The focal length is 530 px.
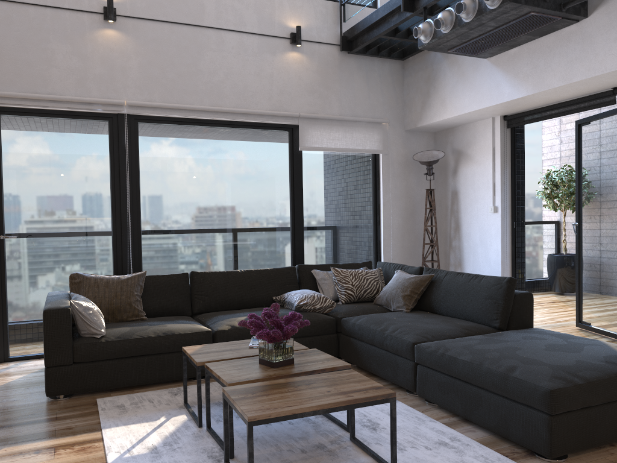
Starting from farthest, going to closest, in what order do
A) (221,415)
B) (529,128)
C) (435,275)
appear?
(529,128) → (435,275) → (221,415)

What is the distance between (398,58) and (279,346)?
13.2 feet

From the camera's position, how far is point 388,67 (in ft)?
18.6

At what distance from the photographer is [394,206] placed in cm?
575

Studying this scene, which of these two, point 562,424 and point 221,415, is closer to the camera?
point 562,424

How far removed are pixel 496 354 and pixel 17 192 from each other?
12.5 feet

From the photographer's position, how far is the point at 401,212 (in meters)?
5.78

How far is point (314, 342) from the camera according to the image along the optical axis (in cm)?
402

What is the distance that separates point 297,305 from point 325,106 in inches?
88.5

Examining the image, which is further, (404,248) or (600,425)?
(404,248)

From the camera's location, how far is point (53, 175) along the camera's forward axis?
14.6 ft

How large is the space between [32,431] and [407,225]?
13.4 feet

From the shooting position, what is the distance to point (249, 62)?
5.04 m

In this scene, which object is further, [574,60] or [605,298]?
[605,298]

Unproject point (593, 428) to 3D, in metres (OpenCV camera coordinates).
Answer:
(1.29, 0.85, 2.41)

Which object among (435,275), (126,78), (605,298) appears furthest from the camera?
(605,298)

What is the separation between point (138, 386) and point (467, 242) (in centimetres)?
351

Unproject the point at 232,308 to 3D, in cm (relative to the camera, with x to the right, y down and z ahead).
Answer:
(-63, 57, 445)

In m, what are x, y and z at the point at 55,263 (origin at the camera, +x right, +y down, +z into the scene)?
(-2.12, 0.20, 4.47)

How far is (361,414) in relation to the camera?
297 cm

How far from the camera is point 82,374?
3370mm

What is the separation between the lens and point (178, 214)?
192 inches

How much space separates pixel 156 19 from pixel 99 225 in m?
1.87
